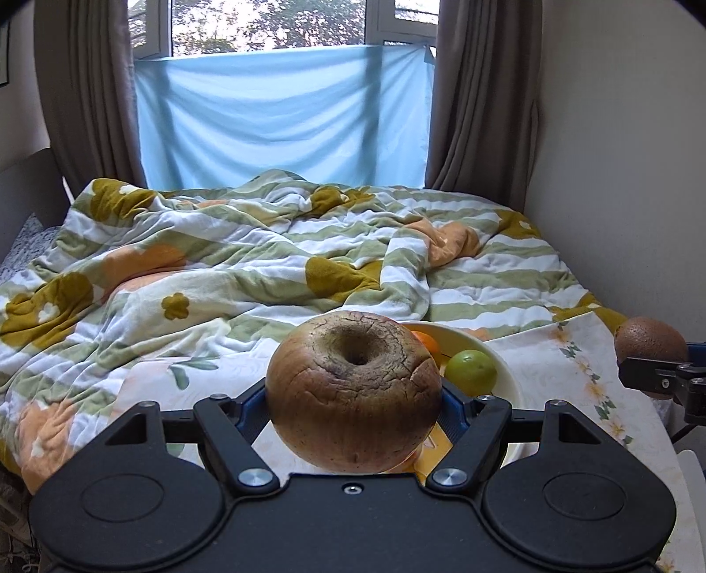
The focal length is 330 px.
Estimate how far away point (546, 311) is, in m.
0.61
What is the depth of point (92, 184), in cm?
75.7
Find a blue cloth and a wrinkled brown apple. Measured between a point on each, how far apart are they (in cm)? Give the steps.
Blue cloth: pixel (342, 114), depth: about 121.0 cm
Wrinkled brown apple: pixel (354, 388), depth: about 10.0 cm
Offset across the image: about 84.0 cm
Depth offset = 121.0 - 10.0 = 111.0 cm
Distance = sqrt(offset across the image^2 + depth offset^2) = sqrt(84.0^2 + 111.0^2) = 139.2 cm
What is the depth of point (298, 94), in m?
1.13
